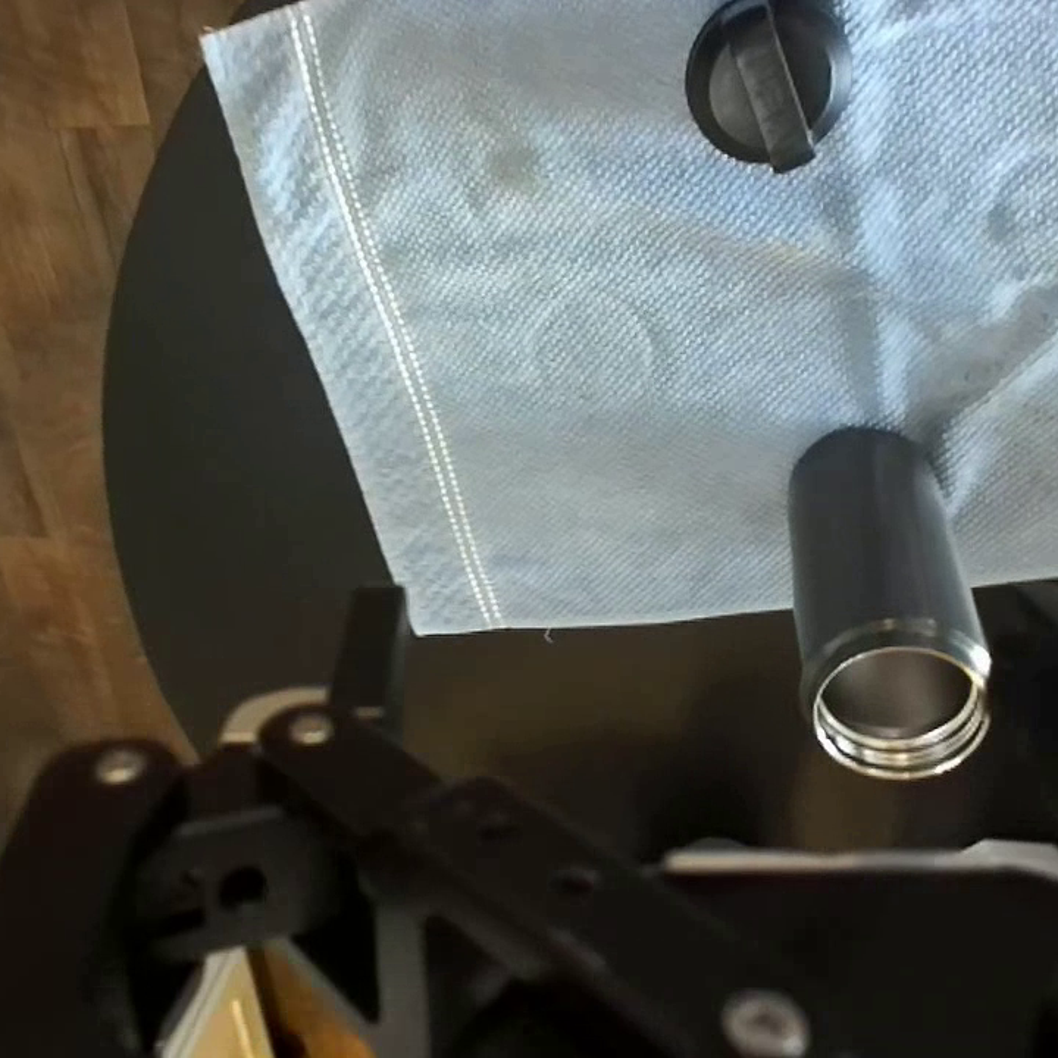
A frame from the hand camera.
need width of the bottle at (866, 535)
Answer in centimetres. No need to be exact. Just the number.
8
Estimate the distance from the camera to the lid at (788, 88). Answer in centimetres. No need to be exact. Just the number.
47
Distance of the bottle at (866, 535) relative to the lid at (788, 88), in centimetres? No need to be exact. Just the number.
21
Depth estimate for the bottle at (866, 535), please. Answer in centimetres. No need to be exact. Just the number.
54
